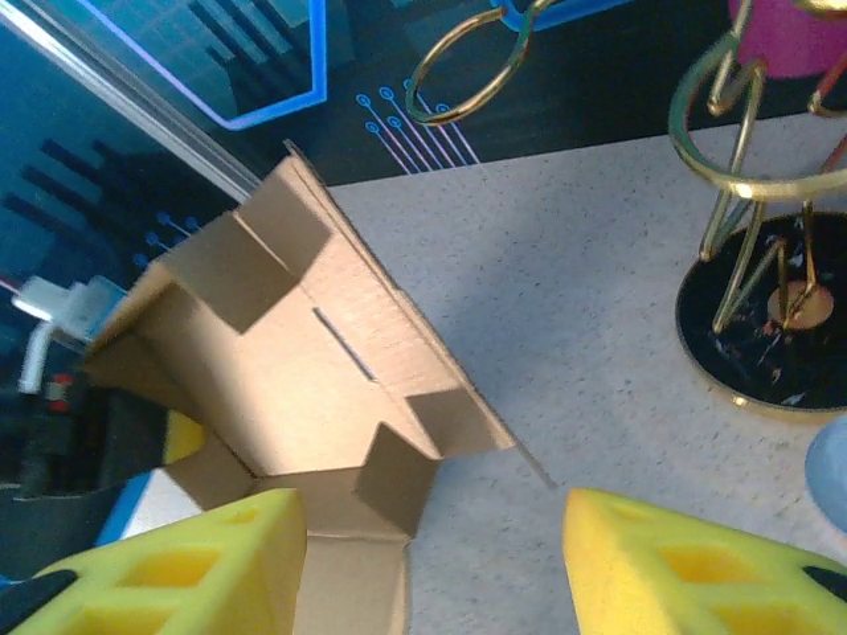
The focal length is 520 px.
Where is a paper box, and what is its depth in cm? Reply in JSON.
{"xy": [269, 330], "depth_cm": 24.5}
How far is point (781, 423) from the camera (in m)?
0.34
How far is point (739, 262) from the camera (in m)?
0.25
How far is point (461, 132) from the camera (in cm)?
59.2
